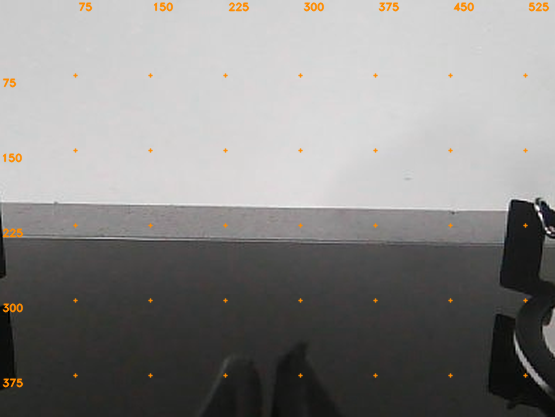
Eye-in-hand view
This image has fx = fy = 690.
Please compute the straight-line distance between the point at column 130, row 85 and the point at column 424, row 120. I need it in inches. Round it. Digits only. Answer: 9
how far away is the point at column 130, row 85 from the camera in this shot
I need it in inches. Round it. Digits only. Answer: 21
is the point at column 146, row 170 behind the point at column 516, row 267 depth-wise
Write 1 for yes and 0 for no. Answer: 1
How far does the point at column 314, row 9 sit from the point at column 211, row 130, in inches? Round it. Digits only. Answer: 5
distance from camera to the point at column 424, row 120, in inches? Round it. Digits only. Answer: 22
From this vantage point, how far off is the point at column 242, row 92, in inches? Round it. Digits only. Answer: 21
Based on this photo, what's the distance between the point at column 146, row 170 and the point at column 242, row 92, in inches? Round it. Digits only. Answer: 4
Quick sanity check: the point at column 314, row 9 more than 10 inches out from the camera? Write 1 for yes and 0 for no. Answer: 1
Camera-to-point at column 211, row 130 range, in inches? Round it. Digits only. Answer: 22
